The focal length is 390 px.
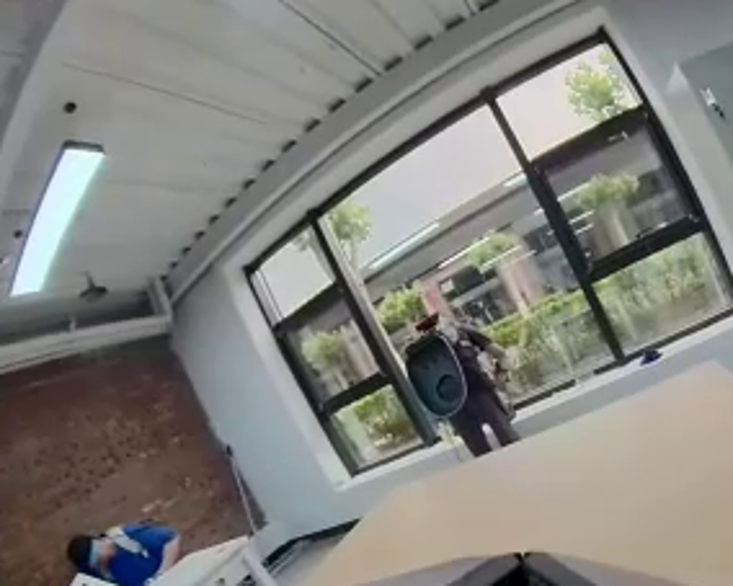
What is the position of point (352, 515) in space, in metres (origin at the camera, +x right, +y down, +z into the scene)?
(-0.228, 1.843, 3.110)

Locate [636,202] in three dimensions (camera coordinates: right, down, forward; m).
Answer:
(1.603, -0.641, 2.034)

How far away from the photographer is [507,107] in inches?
96.30

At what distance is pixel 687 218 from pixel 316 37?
7.718ft

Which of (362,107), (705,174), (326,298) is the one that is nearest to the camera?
(705,174)

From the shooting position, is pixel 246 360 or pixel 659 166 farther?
pixel 246 360

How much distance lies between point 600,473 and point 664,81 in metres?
2.30

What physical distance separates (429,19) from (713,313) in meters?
2.50

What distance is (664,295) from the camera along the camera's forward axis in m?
1.94

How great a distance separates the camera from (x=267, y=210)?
10.326 ft

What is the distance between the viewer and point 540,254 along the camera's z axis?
2.37 m

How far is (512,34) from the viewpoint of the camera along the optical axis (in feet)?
6.97

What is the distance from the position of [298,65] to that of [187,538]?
3482 millimetres

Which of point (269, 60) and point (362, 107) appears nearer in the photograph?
point (269, 60)

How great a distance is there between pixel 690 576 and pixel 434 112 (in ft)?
9.20

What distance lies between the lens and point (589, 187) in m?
2.19

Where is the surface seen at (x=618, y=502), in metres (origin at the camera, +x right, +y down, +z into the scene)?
(0.318, 0.281, 0.394)

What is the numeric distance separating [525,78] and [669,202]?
126.1 centimetres

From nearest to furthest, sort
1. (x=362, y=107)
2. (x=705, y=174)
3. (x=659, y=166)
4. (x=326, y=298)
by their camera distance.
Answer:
(x=705, y=174) → (x=659, y=166) → (x=362, y=107) → (x=326, y=298)

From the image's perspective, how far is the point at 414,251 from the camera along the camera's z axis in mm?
2865

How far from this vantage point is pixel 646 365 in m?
1.80

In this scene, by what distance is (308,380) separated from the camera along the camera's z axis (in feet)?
11.42

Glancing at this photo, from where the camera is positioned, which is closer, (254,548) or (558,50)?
(558,50)
